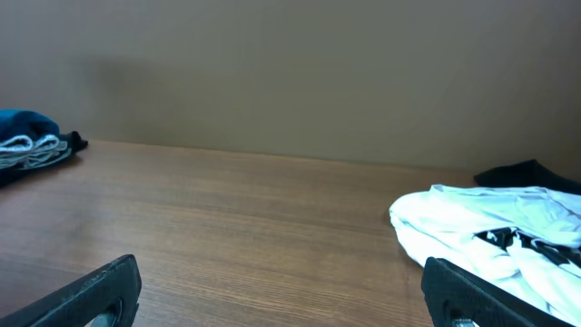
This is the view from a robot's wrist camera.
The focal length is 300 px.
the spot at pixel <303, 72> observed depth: 56.5 cm
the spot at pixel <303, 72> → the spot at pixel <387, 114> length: 18.1 cm
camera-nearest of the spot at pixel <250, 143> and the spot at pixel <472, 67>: the spot at pixel <472, 67>
